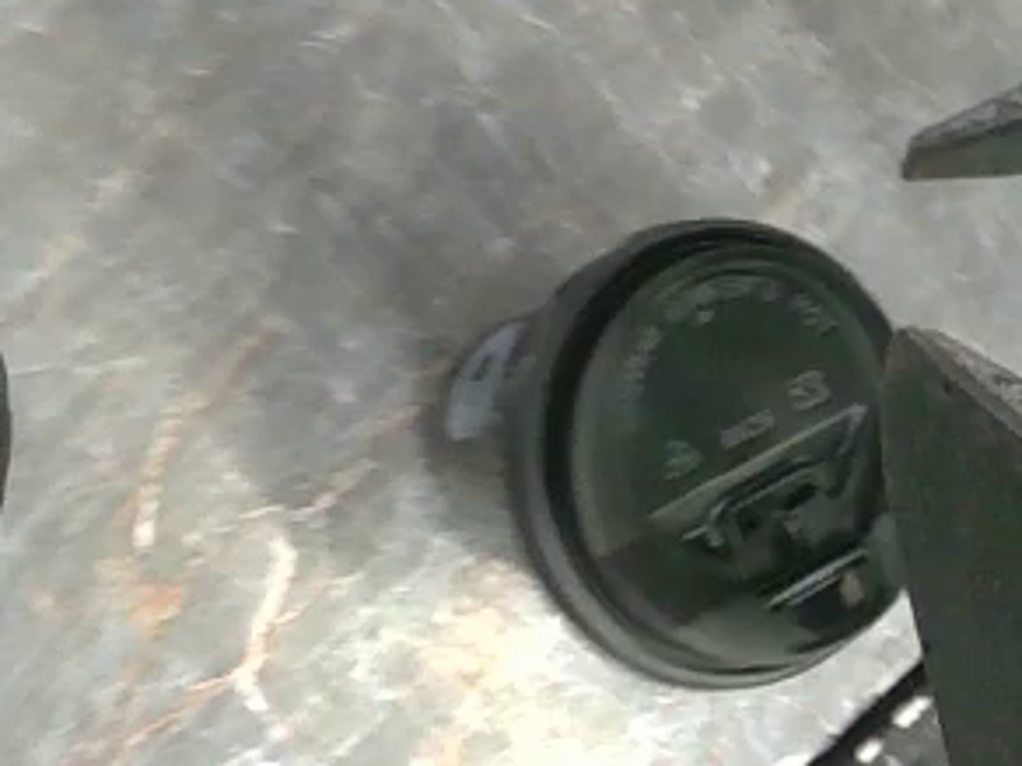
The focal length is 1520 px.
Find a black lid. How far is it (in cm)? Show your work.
Position in the image: (698, 484)
Edge pixels: (690, 225), (708, 683)
Size in pixels = √((708 − 690)² + (683 − 225)²) = 458 px
True size ≈ 8.5 cm
Distance = focal length × true size ÷ size in pixels = 1520 × 8.5 ÷ 458 = 28.2 cm
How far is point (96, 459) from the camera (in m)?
0.341
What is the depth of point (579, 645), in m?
0.376
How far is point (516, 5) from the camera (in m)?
0.393
